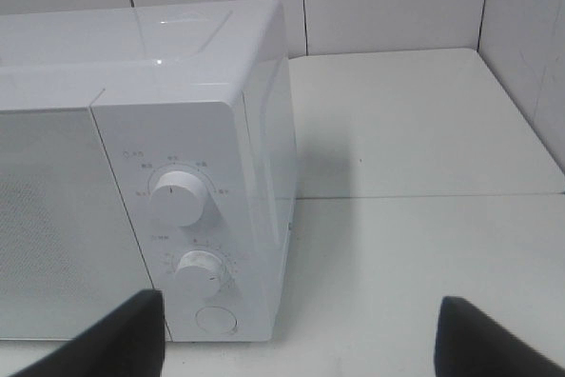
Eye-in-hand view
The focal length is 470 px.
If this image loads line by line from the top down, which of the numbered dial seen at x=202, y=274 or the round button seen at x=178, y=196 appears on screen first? The round button
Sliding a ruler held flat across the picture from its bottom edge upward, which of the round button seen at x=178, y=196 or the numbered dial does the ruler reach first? The numbered dial
